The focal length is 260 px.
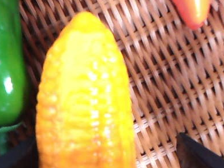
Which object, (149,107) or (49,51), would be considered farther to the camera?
(149,107)

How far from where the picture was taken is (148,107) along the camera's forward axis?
0.479ft

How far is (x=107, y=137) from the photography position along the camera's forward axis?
96 mm

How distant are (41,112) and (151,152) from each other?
7.2cm

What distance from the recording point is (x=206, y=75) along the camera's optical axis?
14.7 cm

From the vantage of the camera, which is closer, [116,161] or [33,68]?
[116,161]

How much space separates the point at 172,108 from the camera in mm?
147

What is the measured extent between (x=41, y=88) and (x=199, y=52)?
0.089 meters

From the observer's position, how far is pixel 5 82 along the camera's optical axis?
11.4 centimetres

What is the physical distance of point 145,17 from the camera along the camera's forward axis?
14.3 cm

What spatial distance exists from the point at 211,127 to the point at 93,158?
82 millimetres

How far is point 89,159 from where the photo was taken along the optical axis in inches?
3.72

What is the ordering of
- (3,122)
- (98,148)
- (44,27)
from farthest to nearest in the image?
(44,27), (3,122), (98,148)

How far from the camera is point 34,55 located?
0.141 m

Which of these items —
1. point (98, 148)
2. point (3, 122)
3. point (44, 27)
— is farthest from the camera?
point (44, 27)

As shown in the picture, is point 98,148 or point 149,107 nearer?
point 98,148

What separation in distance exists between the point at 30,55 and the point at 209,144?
0.361 feet

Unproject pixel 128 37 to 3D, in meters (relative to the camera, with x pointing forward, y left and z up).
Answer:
(0.143, -0.009, 0.026)

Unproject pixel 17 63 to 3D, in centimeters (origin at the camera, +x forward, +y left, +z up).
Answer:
(11.9, 4.3, 0.9)

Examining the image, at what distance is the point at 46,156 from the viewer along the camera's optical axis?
98 mm

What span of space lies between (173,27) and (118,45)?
32mm

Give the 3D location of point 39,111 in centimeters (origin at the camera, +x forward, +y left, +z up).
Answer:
(10.4, 2.9, -1.1)
